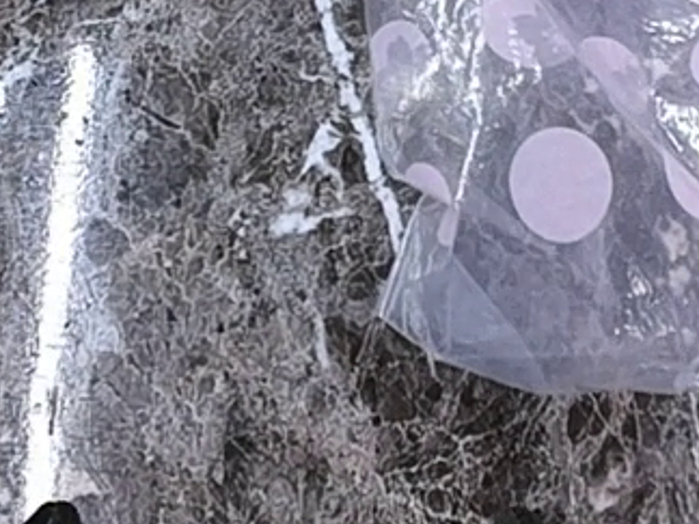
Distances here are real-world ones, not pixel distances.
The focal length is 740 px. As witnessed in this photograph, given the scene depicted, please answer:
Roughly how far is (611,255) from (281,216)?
0.386ft

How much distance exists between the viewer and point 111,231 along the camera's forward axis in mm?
247

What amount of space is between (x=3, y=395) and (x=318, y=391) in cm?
10.9

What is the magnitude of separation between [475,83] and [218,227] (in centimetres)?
11.2

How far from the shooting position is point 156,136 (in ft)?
0.83

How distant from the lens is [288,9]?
0.26m

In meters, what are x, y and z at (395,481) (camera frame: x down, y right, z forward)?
(0.071, 0.016, 0.233)

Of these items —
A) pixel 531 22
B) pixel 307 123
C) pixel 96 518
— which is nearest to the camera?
pixel 531 22

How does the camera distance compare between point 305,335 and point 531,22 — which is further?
point 305,335

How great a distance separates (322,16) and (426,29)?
0.317 feet

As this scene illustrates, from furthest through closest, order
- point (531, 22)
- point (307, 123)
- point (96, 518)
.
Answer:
point (307, 123) → point (96, 518) → point (531, 22)

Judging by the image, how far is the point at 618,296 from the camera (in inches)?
6.84

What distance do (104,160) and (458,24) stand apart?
5.53 inches

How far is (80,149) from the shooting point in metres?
0.25

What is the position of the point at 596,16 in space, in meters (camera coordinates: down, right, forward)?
(-0.069, 0.072, 0.197)

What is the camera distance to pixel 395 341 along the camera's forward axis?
242 millimetres

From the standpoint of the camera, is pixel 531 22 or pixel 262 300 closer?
pixel 531 22

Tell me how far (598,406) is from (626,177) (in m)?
0.10

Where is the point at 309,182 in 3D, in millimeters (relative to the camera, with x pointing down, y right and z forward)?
(-27, -14, 252)

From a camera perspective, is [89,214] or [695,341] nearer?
[695,341]

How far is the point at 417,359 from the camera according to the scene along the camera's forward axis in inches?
9.48

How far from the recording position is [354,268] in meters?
0.25

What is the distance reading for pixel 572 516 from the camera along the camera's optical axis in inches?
9.10
